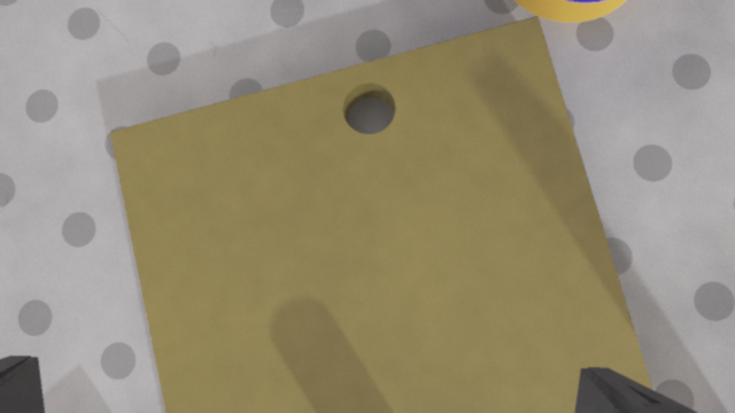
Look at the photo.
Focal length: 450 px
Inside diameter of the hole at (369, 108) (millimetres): 19
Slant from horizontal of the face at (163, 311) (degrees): 0
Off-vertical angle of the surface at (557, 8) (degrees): 0
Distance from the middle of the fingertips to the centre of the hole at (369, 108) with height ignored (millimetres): 79
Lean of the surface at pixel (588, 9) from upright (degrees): 0
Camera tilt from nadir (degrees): 6
